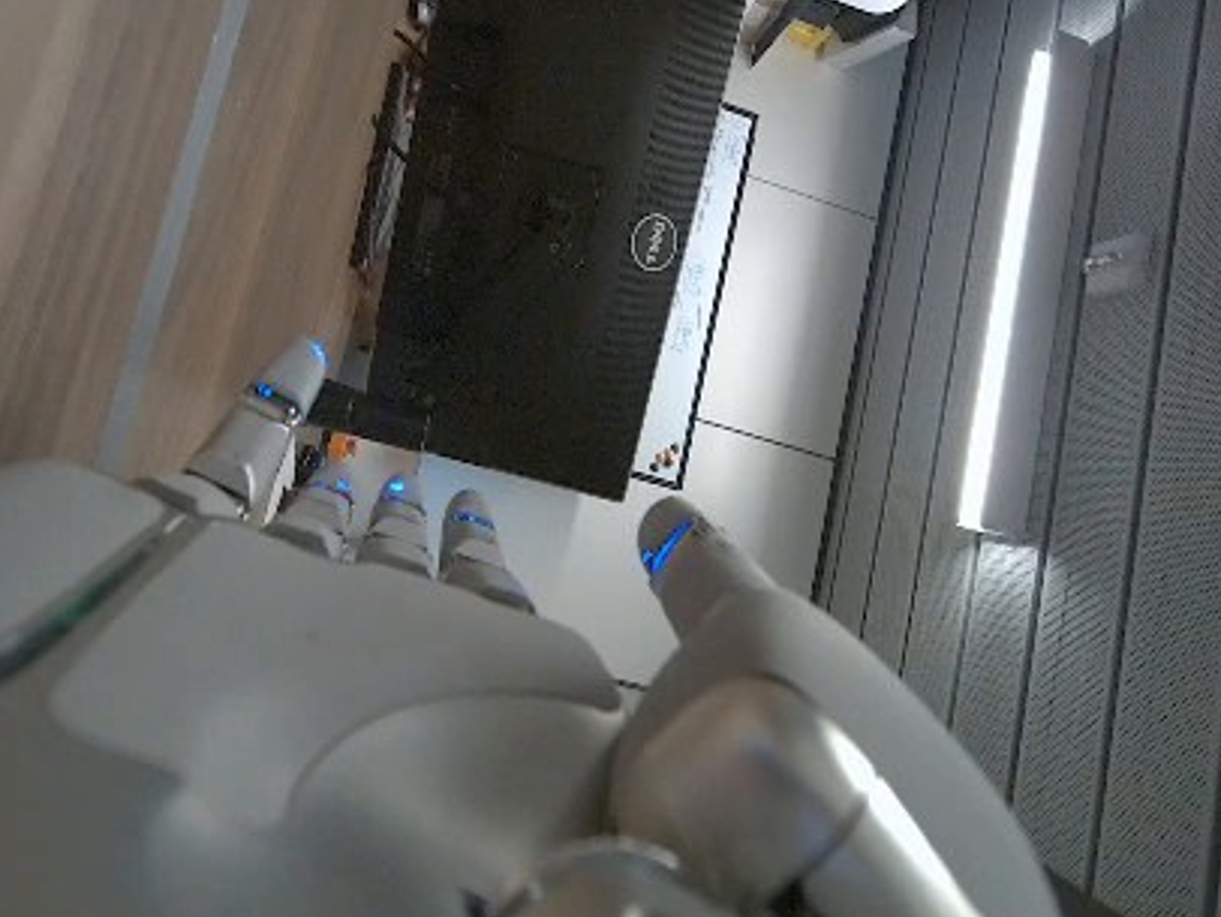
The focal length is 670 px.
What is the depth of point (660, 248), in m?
0.826
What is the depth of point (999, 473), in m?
1.621
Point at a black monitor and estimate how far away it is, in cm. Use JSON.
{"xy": [563, 211], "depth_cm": 81.0}
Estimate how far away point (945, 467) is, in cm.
186.0
